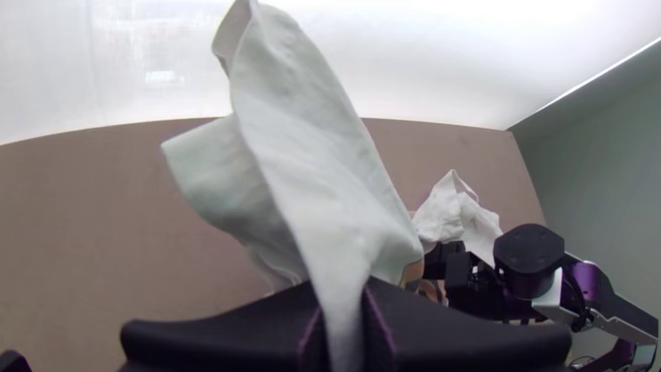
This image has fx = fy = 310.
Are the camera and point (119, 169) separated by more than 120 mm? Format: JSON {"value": true}
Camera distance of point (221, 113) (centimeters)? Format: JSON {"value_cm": 40.4}
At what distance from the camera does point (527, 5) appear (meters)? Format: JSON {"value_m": 0.360}
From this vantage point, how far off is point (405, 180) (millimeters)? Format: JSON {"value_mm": 501}
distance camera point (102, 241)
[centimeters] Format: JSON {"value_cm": 26.1}
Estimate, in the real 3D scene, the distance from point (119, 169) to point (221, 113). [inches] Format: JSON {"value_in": 6.4}
